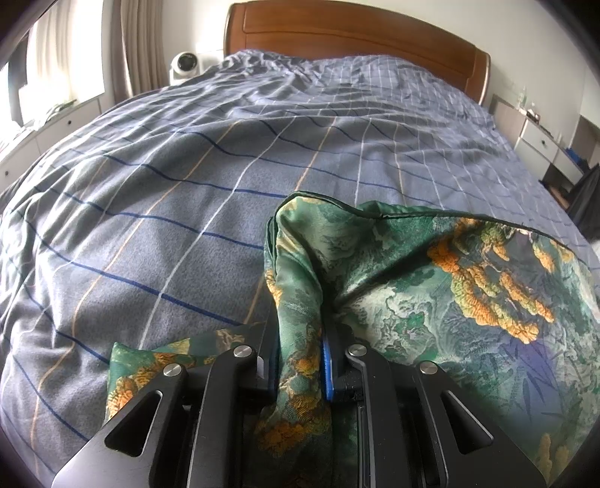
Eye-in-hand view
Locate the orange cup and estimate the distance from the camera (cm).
I can't tell, because I don't see any orange cup.
At which pixel can you see the blue-grey checked duvet, and how far away, in cm?
(224, 158), 19.3 centimeters
How far is point (466, 397) from me, looking through this camera? Use a full sentence.
Relative to the camera, point (466, 397) sits at a depth of 4.9 centimeters.
Does this frame include the green garment?
yes
What's the z-distance of point (248, 67) from the camera? Use a full sentence.
Relative to the camera, point (248, 67) sits at a depth of 85.0 centimeters.
